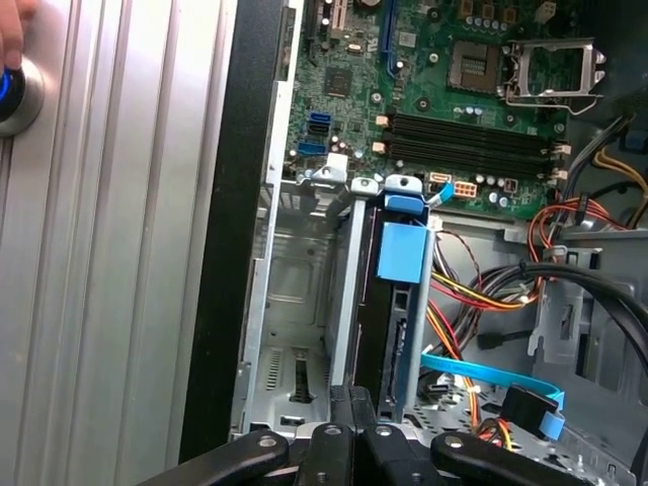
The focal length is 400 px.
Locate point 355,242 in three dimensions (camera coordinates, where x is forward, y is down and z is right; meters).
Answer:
(0.186, -0.003, 0.015)

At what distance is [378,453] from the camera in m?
0.102

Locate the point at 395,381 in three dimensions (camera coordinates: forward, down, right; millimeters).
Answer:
(191, 64, 34)

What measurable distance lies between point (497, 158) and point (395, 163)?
8.4 cm

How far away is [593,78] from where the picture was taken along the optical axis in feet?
1.008

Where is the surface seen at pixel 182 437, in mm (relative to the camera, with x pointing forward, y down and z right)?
(162, 77, -57)

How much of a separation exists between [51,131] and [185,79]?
0.118 m

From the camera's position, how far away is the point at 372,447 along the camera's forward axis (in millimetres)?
106

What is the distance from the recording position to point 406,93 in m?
0.325

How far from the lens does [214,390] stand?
16.2cm

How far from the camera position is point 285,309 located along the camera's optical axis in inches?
13.21

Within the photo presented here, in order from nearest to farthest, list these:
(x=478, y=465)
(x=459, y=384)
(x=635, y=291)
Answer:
1. (x=478, y=465)
2. (x=635, y=291)
3. (x=459, y=384)

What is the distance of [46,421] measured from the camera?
328mm

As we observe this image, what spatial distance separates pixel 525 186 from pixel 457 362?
17.9cm

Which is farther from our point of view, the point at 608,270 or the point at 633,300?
the point at 608,270

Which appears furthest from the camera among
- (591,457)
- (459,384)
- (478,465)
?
(459,384)

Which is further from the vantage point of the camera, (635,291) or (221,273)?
(635,291)

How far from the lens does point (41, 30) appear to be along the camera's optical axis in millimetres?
323

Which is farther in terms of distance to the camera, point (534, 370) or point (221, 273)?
point (534, 370)

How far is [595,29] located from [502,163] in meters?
0.131

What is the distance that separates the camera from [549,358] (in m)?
0.292

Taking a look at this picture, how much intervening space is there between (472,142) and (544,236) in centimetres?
9.5
